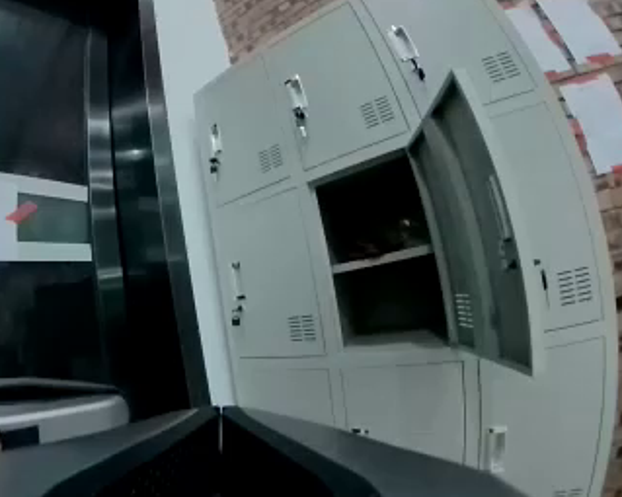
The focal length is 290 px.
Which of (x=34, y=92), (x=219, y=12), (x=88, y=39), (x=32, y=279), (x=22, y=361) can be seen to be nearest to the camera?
(x=22, y=361)

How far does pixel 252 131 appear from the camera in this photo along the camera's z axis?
81.1 cm

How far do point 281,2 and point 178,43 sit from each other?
2.100ft

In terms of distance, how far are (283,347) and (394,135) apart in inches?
22.48

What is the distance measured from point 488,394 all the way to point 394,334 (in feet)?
1.05

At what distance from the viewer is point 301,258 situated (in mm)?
735

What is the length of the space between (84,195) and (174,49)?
70.7cm

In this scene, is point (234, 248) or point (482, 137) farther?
point (234, 248)

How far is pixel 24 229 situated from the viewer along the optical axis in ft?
1.70

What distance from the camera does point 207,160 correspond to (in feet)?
2.88

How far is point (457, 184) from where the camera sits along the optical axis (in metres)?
0.49

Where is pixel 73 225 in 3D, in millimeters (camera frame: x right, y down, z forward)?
(-650, -76, 645)

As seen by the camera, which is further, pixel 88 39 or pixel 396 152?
pixel 88 39

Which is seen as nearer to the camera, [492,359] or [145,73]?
[492,359]

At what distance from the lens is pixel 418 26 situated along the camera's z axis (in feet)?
2.09

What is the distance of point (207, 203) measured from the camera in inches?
34.05

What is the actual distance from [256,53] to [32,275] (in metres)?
0.91

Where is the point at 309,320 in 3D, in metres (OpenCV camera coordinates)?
(-0.001, 0.175, 0.717)

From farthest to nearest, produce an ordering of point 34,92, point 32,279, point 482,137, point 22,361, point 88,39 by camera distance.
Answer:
point 88,39
point 34,92
point 32,279
point 22,361
point 482,137

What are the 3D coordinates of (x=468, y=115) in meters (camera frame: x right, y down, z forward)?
(0.237, -0.190, 0.416)

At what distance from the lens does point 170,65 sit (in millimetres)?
915

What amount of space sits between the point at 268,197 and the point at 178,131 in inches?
15.80

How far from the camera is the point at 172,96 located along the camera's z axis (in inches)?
34.55
